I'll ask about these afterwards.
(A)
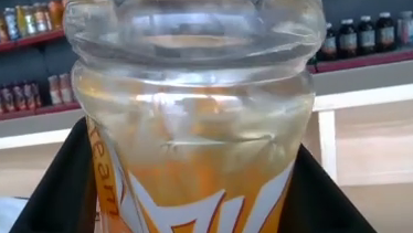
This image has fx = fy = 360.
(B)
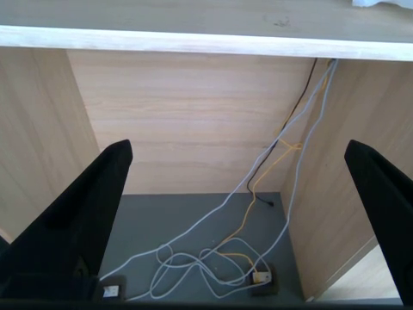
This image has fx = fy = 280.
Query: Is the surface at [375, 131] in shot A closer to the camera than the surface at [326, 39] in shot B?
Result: No.
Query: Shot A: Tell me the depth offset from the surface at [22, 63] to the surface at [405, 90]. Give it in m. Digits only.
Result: -1.71
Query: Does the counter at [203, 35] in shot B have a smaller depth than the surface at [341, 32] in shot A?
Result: Yes.
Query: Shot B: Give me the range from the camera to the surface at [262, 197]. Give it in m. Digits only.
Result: 1.38
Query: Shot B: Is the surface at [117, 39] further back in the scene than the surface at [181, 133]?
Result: No.
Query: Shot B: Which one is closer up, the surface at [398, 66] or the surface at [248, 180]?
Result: surface at [398, 66]
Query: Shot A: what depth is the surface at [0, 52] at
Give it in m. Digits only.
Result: 2.15
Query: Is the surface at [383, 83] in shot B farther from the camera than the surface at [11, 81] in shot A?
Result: No.
